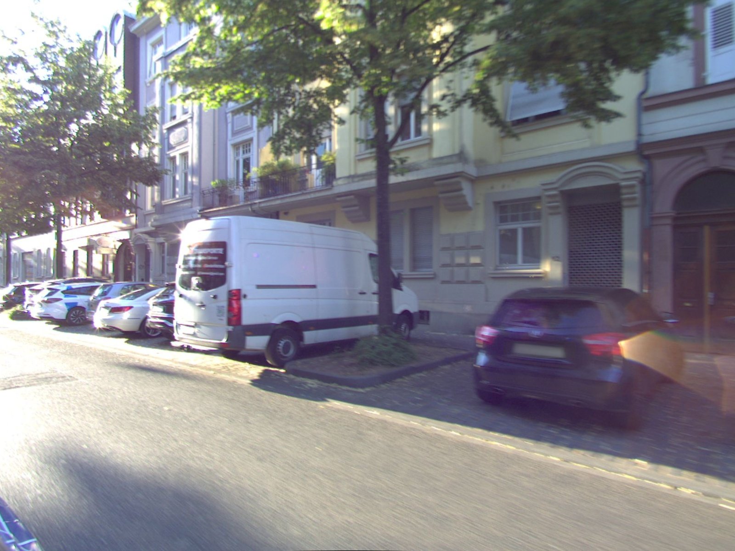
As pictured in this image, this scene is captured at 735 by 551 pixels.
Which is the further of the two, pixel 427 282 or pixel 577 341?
pixel 427 282

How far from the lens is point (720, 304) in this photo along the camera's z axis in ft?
31.1

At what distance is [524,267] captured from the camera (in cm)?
1198

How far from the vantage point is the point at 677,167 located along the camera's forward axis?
9.70 meters

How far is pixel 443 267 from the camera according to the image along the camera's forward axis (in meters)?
13.2

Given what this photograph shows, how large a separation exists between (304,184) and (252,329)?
34.0ft

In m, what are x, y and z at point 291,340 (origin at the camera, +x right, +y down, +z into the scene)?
(-1.37, 1.13, 8.19)

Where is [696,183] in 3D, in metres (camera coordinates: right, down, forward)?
(6.84, -1.86, 9.75)

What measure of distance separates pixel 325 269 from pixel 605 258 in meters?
8.52

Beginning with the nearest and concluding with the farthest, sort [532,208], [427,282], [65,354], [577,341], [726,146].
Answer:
[577,341] < [726,146] < [65,354] < [532,208] < [427,282]

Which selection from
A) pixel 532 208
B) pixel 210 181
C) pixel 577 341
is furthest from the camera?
pixel 210 181

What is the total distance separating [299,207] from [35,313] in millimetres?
9709

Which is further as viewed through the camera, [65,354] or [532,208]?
[532,208]

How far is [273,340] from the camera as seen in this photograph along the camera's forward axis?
7.87 metres

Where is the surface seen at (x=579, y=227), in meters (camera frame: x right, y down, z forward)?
(5.12, -1.13, 11.24)

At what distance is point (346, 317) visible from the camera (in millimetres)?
9247

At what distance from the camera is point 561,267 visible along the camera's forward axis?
11084mm

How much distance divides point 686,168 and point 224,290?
9408mm

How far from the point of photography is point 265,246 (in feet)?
25.8

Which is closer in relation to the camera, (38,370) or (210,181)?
(38,370)

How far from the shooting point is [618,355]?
15.1 feet

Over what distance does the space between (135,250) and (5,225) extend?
20.1 ft

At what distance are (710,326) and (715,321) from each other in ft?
0.47
